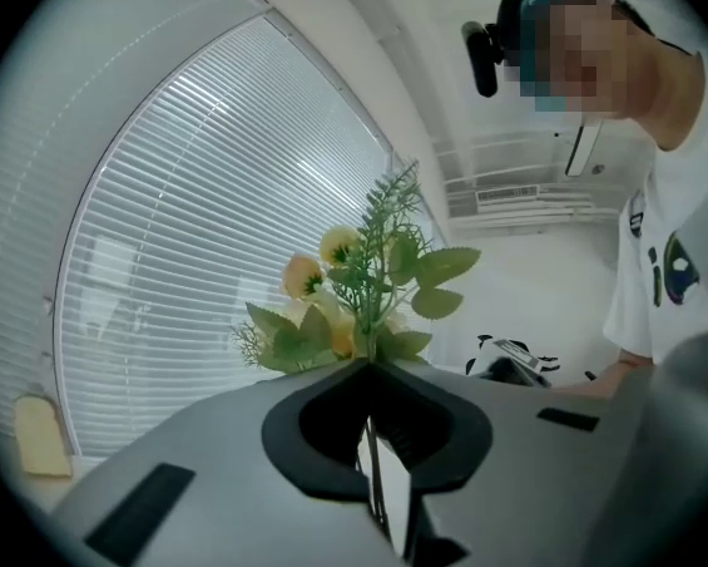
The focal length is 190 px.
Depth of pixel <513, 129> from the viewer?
134.7 cm

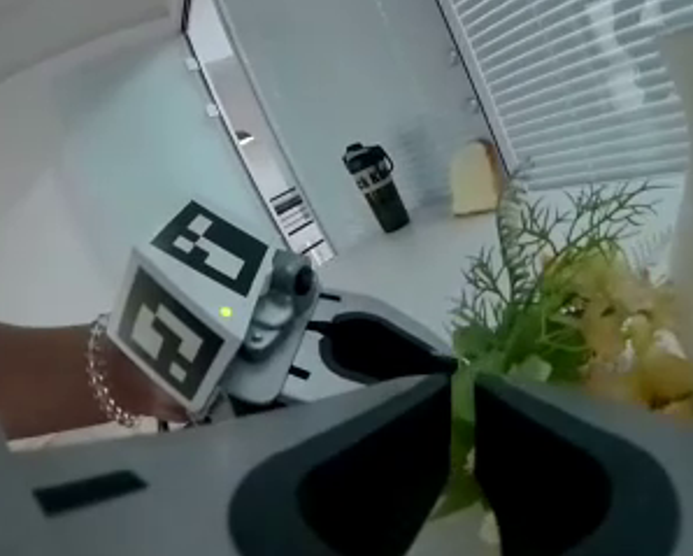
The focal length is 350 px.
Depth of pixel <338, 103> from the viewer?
96.8 cm

